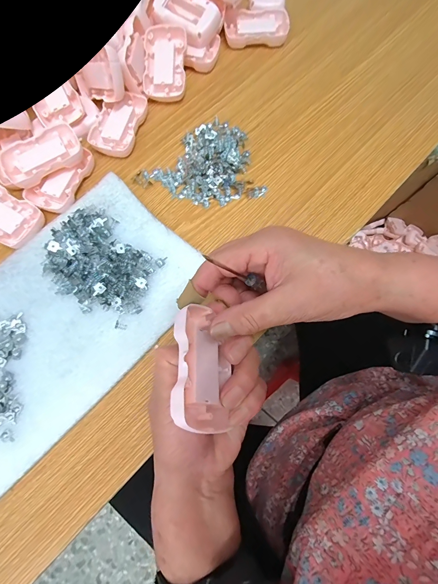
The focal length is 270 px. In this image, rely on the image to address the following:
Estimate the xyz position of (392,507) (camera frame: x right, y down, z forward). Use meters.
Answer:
(0.119, 0.147, 0.188)

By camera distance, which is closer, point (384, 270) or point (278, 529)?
point (384, 270)

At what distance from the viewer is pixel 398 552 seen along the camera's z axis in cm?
17.3

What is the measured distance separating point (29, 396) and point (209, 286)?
21.8 centimetres

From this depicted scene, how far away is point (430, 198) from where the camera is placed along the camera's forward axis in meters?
0.840

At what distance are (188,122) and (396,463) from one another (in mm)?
415

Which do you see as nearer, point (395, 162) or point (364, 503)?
point (364, 503)

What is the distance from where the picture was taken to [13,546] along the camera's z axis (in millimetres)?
246

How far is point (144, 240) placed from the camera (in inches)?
12.02

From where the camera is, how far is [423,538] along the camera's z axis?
0.168 meters

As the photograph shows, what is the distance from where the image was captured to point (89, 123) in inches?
13.60

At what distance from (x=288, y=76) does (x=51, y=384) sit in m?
0.471

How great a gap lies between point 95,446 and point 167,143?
352 mm

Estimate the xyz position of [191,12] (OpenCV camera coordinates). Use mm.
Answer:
(-37, -374, 368)

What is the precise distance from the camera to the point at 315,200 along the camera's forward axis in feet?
1.068

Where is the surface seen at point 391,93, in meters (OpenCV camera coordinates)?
(0.227, -0.262, 0.363)

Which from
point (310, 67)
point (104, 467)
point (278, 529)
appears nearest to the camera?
point (104, 467)

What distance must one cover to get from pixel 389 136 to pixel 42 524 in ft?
1.850

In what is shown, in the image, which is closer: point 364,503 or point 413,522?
point 413,522

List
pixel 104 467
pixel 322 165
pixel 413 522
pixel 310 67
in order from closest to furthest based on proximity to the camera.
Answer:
pixel 413 522 → pixel 104 467 → pixel 322 165 → pixel 310 67

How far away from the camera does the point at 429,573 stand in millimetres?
155

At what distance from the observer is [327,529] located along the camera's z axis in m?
0.201
